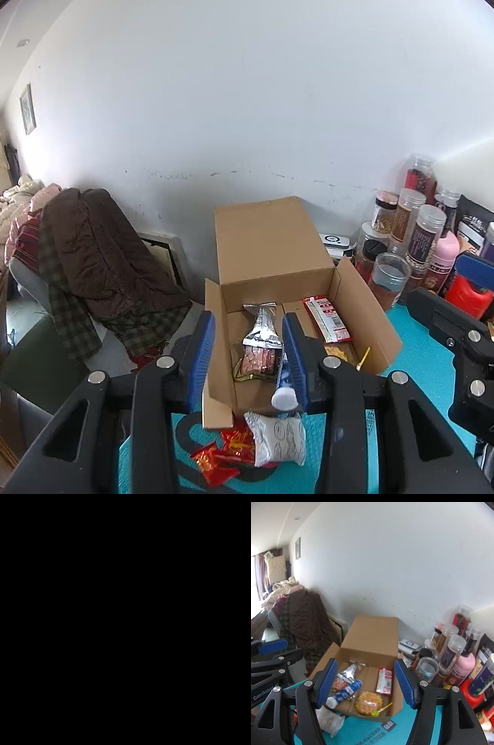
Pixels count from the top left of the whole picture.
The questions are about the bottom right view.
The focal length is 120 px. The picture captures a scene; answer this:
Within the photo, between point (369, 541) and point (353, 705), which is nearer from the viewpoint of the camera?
point (353, 705)

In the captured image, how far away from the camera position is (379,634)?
1.645 ft

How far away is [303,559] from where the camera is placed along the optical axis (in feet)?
4.183

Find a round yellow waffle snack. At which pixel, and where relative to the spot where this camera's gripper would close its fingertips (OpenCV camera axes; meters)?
(368, 702), offset (-0.003, 0.201, 0.170)

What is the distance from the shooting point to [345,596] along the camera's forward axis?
846 mm

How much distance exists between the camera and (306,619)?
75.0cm

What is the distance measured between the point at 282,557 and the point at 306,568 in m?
1.522

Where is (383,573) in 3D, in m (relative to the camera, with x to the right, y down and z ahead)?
(0.059, -0.260, 0.561)

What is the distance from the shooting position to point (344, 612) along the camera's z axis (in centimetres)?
92.3

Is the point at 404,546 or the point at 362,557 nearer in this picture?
the point at 404,546

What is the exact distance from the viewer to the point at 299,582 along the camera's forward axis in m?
1.638

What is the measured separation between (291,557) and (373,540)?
2.311 metres

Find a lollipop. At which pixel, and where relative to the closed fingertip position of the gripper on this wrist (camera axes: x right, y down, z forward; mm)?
(378, 712), offset (25, 207, 127)

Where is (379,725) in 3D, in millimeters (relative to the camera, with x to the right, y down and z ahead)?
(28, 309, 246)

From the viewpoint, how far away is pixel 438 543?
319mm

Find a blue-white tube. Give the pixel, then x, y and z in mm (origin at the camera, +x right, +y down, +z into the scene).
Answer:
[346,692], at (-70, 191, 270)

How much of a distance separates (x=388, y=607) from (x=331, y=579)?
59.7cm

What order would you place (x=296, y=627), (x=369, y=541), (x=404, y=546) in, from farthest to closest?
(x=296, y=627) → (x=369, y=541) → (x=404, y=546)

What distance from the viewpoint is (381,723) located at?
25.4cm

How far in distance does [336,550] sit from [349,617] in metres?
0.555

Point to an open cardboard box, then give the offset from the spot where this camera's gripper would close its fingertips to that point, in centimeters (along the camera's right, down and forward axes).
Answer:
(368, 633), offset (-1.0, -0.1, 37.9)
